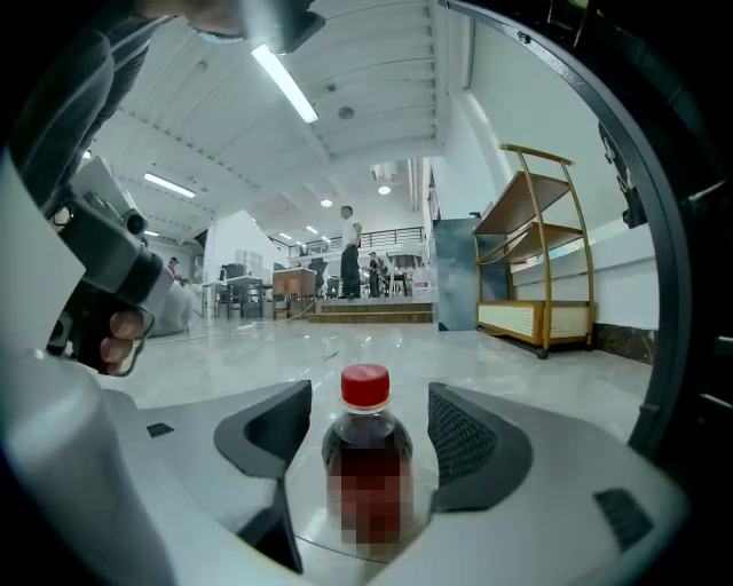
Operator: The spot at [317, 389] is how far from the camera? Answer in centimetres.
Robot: 38 centimetres
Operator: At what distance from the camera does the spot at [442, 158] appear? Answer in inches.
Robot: 95 inches
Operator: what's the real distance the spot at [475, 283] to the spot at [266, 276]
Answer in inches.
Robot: 176 inches
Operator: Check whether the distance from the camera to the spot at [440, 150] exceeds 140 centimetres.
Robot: yes
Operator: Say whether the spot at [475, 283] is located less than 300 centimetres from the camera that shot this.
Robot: yes
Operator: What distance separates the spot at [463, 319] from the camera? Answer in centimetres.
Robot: 110 centimetres
